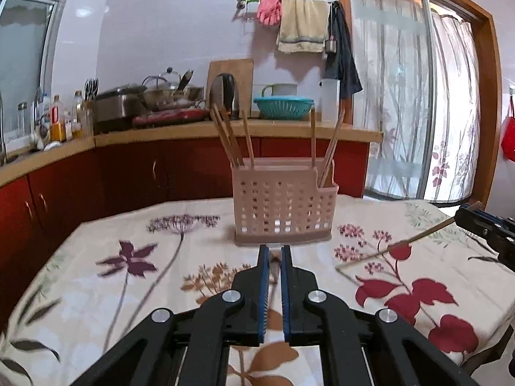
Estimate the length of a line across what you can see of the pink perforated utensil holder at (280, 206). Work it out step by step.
Actual span ≈ 17.6 cm
Edges: (234, 202), (336, 199)
Apparent span = sqrt((336 - 234)^2 + (202 - 199)^2) = 102 px
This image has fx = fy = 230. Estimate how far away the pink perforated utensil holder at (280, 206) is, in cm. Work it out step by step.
Distance from the camera = focal length * actual span / apparent span = 230 * 17.6 / 102 = 39.7 cm
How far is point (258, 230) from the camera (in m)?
0.388
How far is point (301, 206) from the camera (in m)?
0.380
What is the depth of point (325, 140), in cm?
70.1
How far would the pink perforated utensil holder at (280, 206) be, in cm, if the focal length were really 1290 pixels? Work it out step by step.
Distance from the camera = focal length * actual span / apparent span = 1290 * 17.6 / 102 = 222.6 cm
